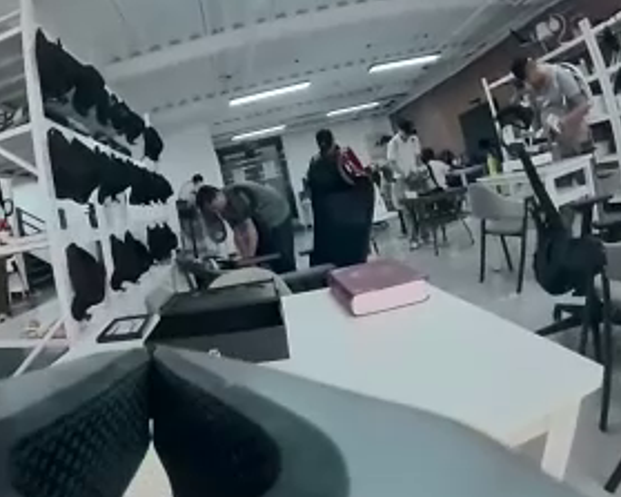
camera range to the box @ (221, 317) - 64 centimeters.
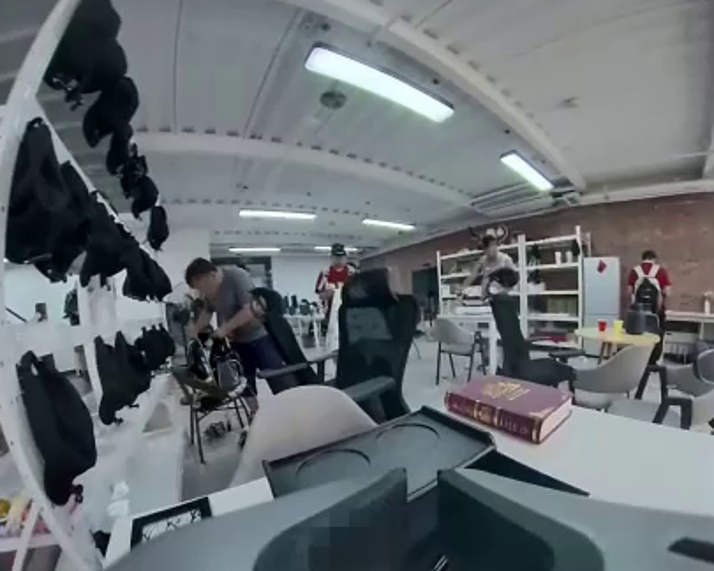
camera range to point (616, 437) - 25 centimeters.
